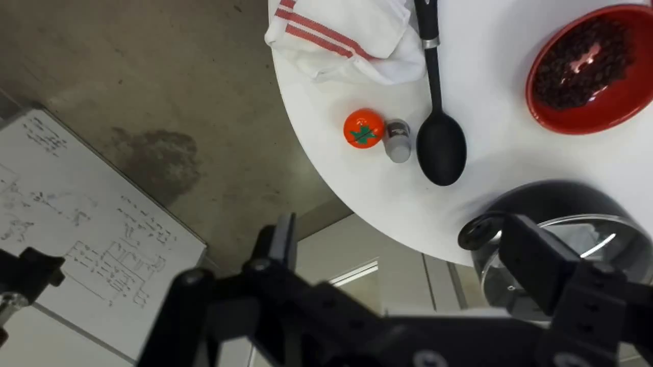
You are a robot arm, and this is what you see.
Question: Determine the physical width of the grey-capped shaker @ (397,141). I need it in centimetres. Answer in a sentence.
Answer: In reality, the grey-capped shaker @ (397,141) is 3.8 cm wide.

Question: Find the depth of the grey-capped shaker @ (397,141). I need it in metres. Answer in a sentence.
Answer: Along the camera's viewing axis, the grey-capped shaker @ (397,141) is 0.522 m out.

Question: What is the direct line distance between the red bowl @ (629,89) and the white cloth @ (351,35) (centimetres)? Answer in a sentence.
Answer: The straight-line distance between the red bowl @ (629,89) and the white cloth @ (351,35) is 36.8 cm.

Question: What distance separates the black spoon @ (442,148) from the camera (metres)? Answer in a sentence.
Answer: Seen from the camera, the black spoon @ (442,148) lies at a depth of 0.544 m.

